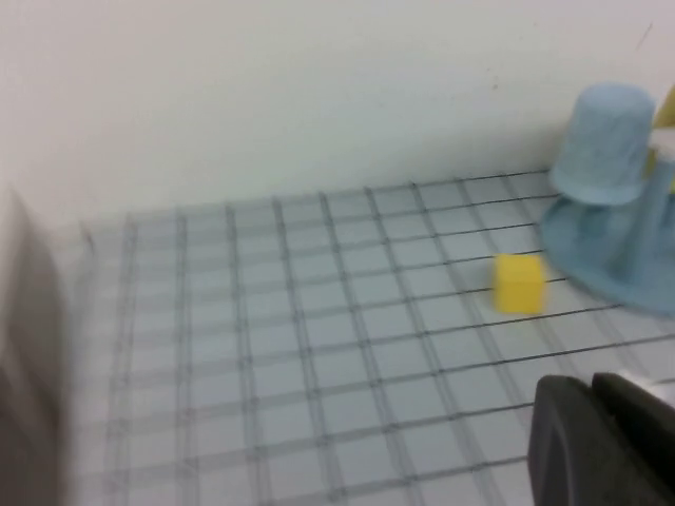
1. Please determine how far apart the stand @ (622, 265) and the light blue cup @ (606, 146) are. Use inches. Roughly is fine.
About 5 inches
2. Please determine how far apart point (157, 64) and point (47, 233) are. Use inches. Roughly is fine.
About 10 inches
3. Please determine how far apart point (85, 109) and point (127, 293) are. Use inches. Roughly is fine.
About 7 inches
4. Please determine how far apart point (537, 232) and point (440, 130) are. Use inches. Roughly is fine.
About 6 inches
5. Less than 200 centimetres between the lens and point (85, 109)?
Yes
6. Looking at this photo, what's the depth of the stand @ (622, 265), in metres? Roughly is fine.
About 0.62 metres
